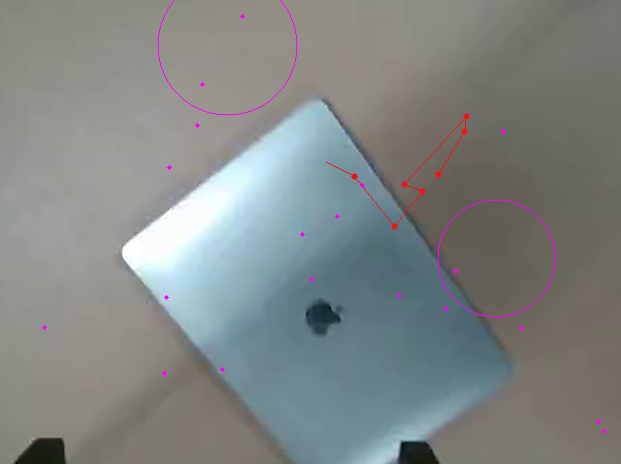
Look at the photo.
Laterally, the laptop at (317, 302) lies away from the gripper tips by 4.8 cm right.
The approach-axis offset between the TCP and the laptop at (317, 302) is 34.4 cm.
